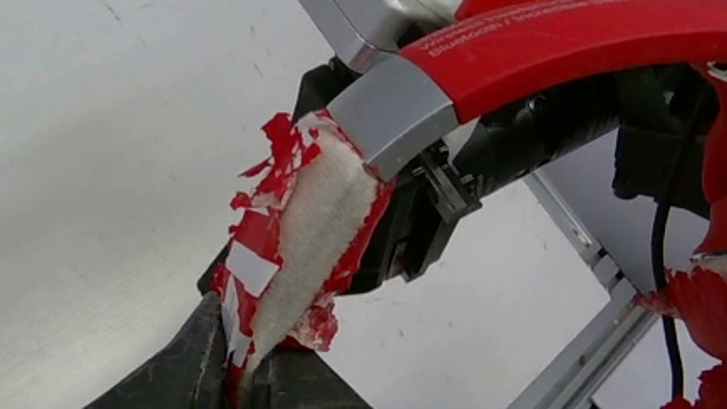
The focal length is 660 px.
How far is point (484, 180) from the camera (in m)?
0.263
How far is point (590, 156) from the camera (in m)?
0.658
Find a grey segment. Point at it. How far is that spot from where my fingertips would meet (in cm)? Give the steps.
Where the fingertips would meet: at (251, 311), depth ≈ 14.9 cm
Grey segment: at (394, 113), depth ≈ 9.3 cm
Ahead = object depth − fingertip depth = 9.3 − 14.9 = -5.6 cm
Right of the fingertips ≈ 2.2 cm
Down from the fingertips ≈ -3.4 cm
Total distance = √(ahead² + right² + down²) = √((-5.6)² + 2.2² + (-3.4)²) = 6.9 cm
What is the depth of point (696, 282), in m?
0.136
